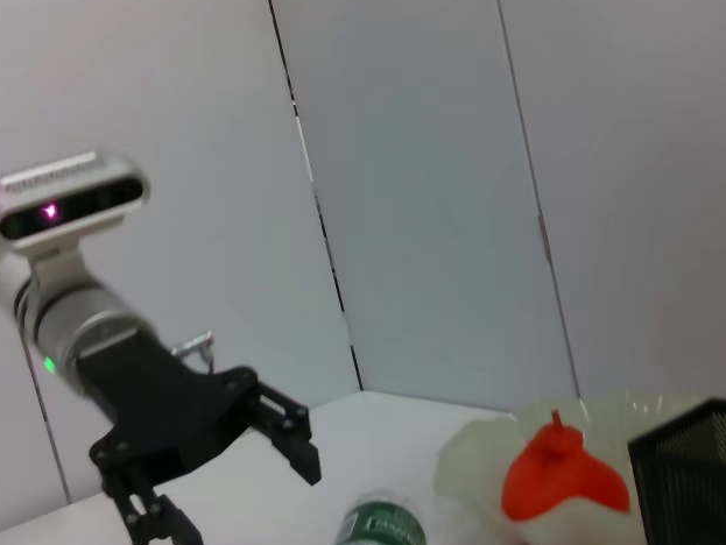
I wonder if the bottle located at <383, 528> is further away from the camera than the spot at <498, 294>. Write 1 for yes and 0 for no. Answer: 0
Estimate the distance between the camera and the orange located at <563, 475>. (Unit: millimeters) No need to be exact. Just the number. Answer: 463
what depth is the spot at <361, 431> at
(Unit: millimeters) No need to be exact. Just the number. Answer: 827
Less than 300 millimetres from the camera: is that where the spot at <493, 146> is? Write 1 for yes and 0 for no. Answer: 0
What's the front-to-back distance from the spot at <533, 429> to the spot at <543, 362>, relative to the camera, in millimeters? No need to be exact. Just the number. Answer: 132
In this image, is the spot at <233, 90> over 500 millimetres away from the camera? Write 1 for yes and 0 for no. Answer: 1
